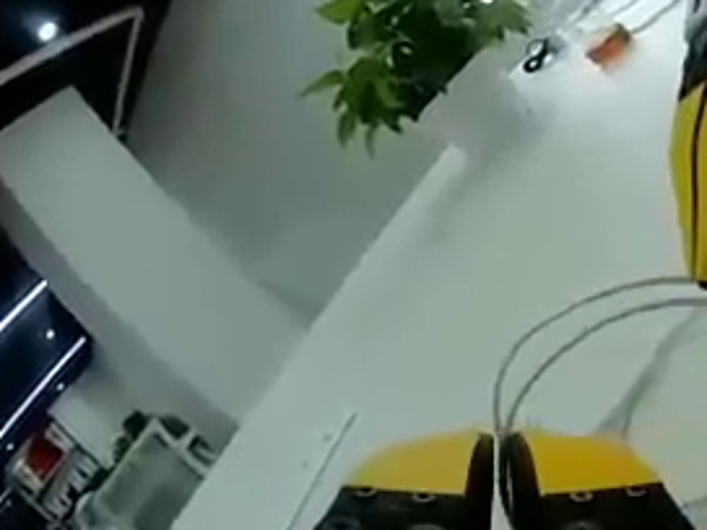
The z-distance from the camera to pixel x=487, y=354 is 31 cm.
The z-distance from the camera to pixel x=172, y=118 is 323 cm.
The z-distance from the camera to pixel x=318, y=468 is 42 cm.
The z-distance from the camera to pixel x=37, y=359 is 462 cm.
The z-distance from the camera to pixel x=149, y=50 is 302 cm.
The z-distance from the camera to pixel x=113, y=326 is 252 cm.
